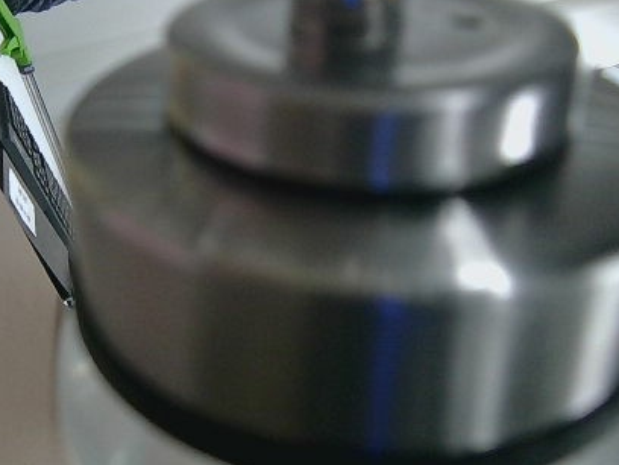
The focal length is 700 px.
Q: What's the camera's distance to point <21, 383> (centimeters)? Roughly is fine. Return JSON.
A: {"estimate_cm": 58}
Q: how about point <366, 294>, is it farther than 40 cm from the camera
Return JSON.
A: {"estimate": false}
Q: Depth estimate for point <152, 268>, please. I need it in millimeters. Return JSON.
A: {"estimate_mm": 266}
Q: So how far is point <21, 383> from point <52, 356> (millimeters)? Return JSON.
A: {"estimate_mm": 106}
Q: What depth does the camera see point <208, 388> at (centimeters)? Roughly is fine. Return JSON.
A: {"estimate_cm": 26}
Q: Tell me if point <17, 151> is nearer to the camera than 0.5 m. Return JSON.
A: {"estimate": false}
